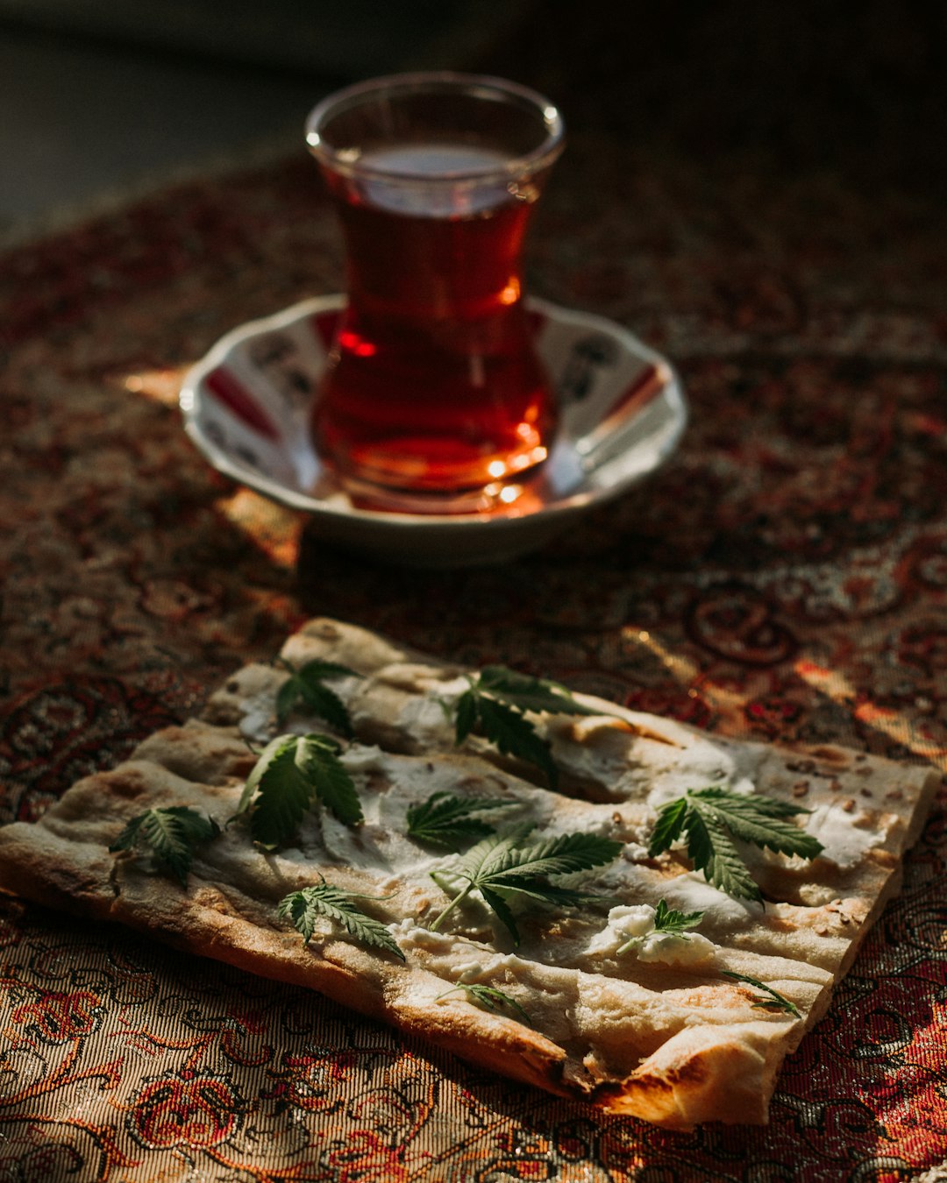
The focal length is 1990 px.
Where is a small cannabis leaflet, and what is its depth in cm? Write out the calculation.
Location: (523, 872)
Edge pixels: (436, 881), (621, 848)
Size in pixels = √((621 - 436)² + (881 - 848)²) = 188 px
True size ≈ 3.4 cm
Depth = focal length × true size / size in pixels = 1990 × 3.4 / 188 = 36.0 cm
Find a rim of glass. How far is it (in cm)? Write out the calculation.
Location: (436, 87)
Edge pixels: (305, 122), (564, 127)
Size in pixels = √((564 - 305)² + (127 - 122)²) = 259 px
True size ≈ 5.8 cm
Depth = focal length × true size / size in pixels = 1990 × 5.8 / 259 = 44.6 cm
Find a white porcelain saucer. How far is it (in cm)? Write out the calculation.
Location: (571, 480)
Edge pixels: (187, 428), (677, 438)
Size in pixels = √((677 - 187)² + (438 - 428)²) = 490 px
True size ≈ 11.7 cm
Depth = focal length × true size / size in pixels = 1990 × 11.7 / 490 = 47.5 cm
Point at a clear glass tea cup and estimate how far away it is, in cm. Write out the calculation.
Location: (435, 286)
Edge pixels: (435, 74), (435, 510)
Size in pixels = 510 - 74 = 436 px
True size ≈ 9.8 cm
Depth = focal length × true size / size in pixels = 1990 × 9.8 / 436 = 44.7 cm
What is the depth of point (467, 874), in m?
0.358
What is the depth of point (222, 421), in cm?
46.8
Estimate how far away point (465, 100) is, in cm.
45.7
